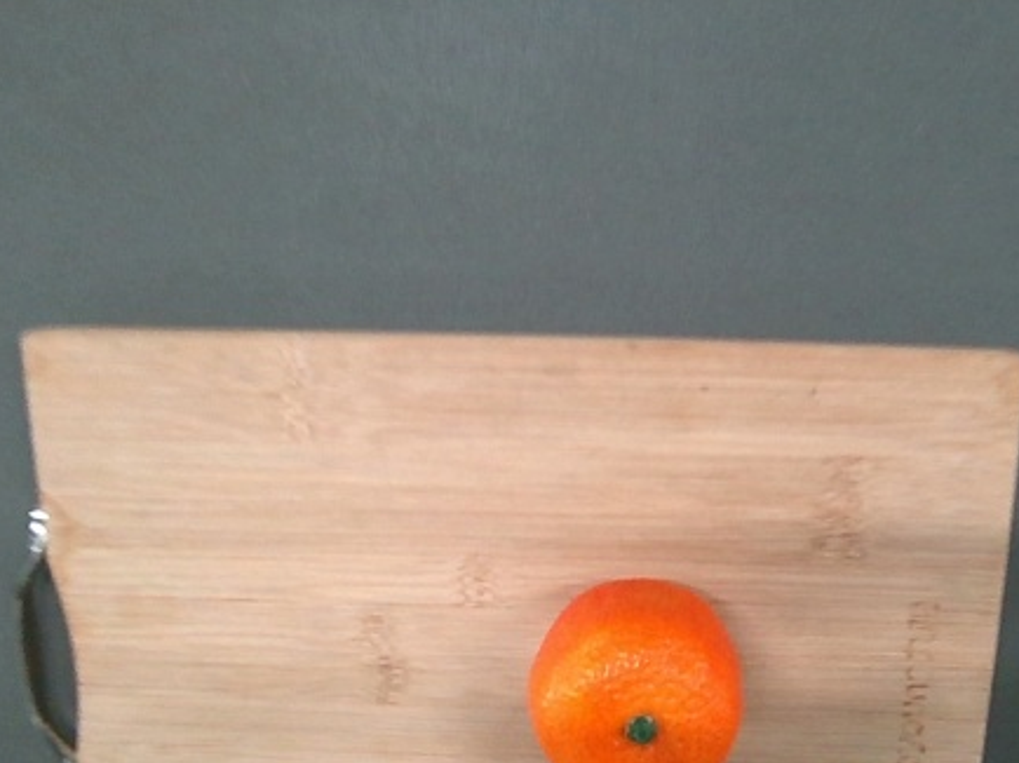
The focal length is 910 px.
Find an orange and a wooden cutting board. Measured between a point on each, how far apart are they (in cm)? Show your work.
Orange: at (632, 691), depth ≈ 26.3 cm
Wooden cutting board: at (325, 538), depth ≈ 31.2 cm
Gap across the image ≈ 11.3 cm
Depth gap = 31.2 - 26.3 = 4.9 cm
Total distance = sqrt(gap across the image^2 + depth gap^2) = sqrt(11.3^2 + 4.9^2) = 12.3 cm
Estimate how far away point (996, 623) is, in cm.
31.2
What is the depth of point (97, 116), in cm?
29.6
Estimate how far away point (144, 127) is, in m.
0.30
